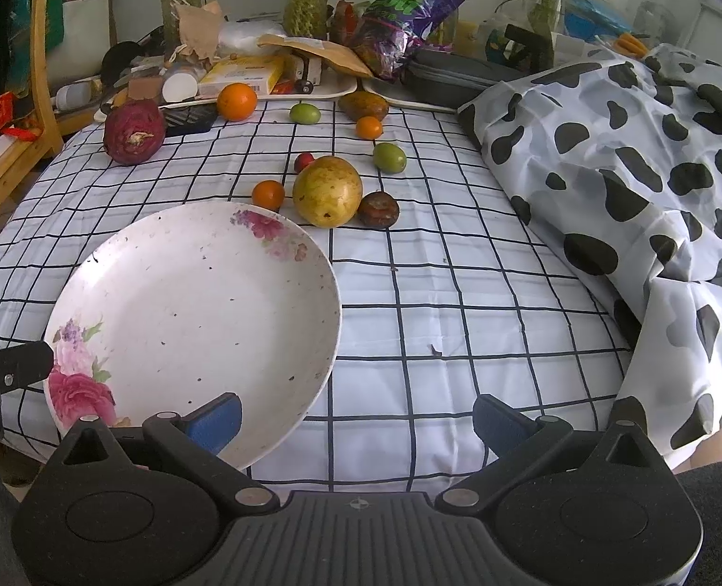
Taking depth into account, the spot at (285,136) and the spot at (558,40) are 46.8 cm apart.
Taking depth into account, the spot at (299,355) and the spot at (142,439) are 12.9 cm apart.
Taking depth into account, the spot at (375,318) and the spot at (235,231) are 12.2 cm apart.
The photo places the spot at (142,439) at a depth of 7.2 cm.
The spot at (558,40) appears at a camera distance of 39.4 cm.
Of the spot at (375,318) and the spot at (285,136), the one sitting further away is the spot at (285,136).
